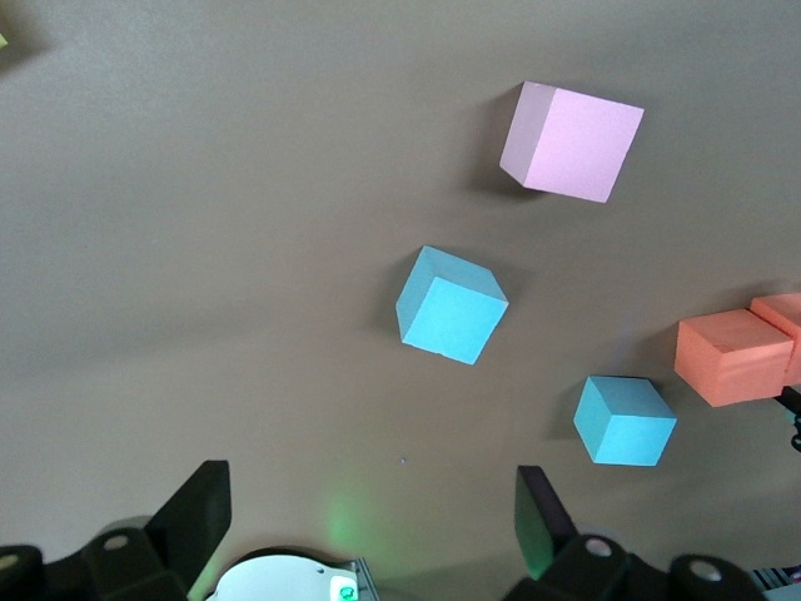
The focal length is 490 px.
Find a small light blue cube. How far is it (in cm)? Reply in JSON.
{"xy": [452, 303], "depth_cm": 35.0}
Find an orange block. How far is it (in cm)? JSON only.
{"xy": [732, 357], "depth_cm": 40.2}
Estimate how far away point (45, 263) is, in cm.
36.5
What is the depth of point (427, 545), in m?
0.576
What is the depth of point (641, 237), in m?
0.404
